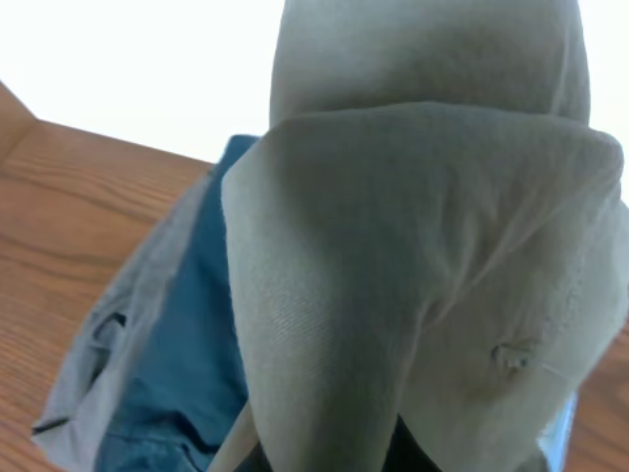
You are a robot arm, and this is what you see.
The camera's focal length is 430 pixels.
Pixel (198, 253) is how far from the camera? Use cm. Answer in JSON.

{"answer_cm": 31.7}

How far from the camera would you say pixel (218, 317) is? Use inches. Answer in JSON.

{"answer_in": 11.9}

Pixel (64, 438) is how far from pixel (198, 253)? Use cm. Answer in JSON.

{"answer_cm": 15.8}

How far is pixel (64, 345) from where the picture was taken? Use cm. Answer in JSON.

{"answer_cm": 37.7}

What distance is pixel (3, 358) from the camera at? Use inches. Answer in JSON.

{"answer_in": 14.8}

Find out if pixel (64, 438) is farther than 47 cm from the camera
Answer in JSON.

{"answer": false}

